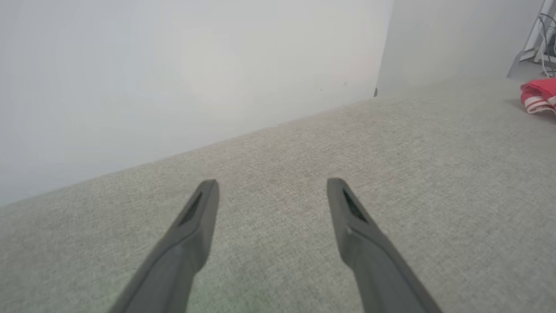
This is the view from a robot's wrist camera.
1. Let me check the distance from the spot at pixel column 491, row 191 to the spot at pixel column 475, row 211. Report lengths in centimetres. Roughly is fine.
3 cm
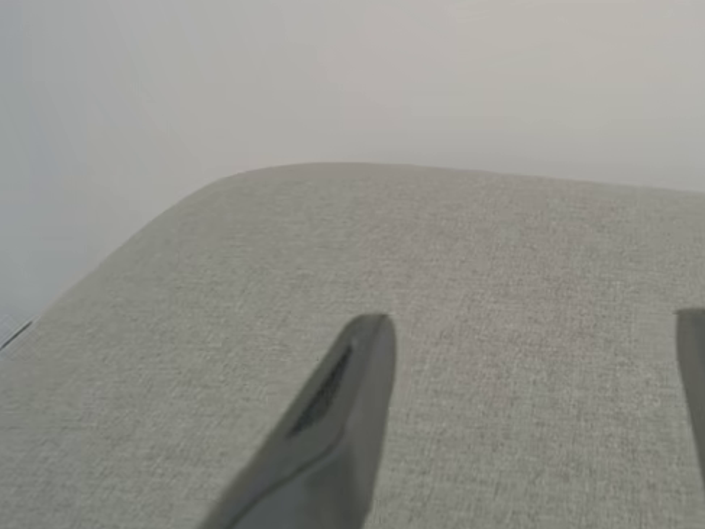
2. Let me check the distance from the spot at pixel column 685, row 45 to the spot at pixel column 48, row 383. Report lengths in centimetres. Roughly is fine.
47 cm
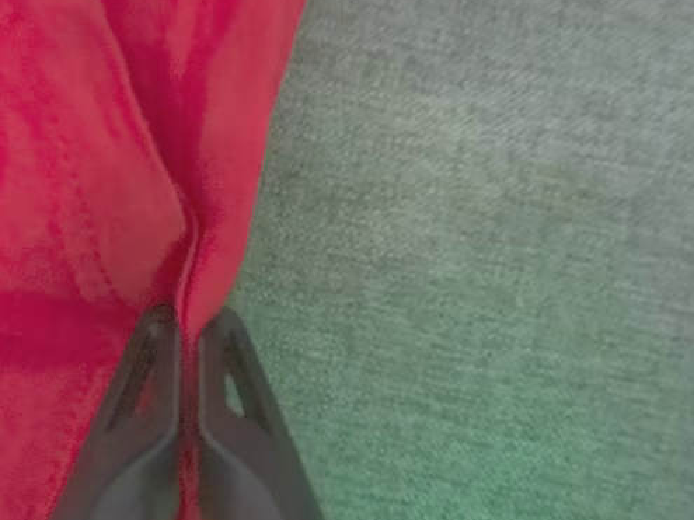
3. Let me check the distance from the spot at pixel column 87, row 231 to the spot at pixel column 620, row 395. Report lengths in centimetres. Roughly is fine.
8 cm
